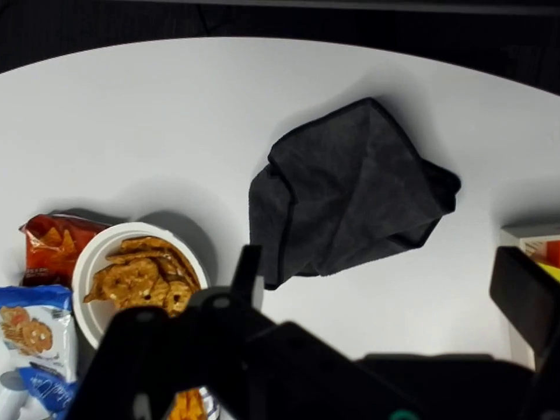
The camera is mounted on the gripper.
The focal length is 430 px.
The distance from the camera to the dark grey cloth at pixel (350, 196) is 16.0 inches.
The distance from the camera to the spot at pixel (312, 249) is 16.6 inches.
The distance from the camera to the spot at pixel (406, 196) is 15.2 inches.
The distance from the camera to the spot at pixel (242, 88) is 18.0 inches.
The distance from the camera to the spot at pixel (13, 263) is 21.9 inches.
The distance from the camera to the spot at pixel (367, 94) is 16.7 inches.
